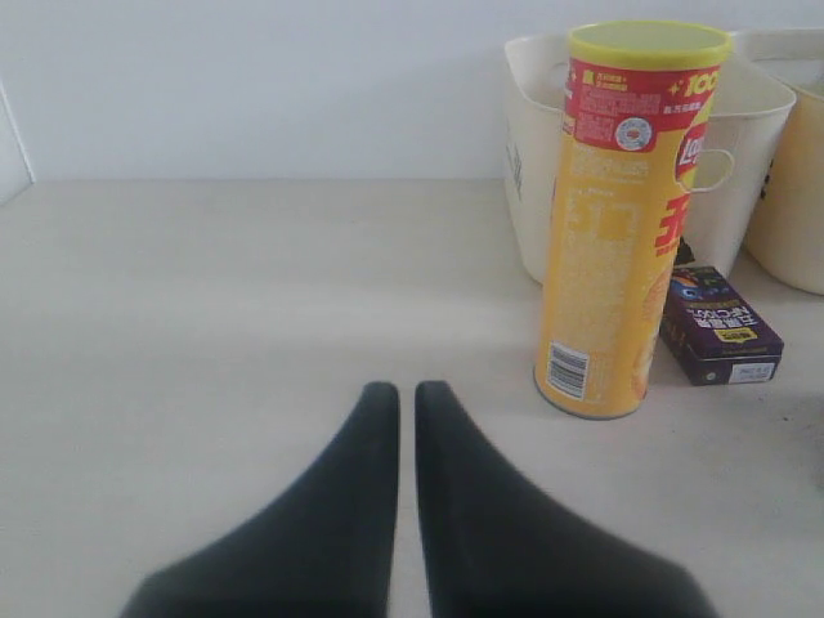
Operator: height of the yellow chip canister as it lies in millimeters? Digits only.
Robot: 204
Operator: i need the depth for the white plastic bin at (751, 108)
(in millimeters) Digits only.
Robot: 460
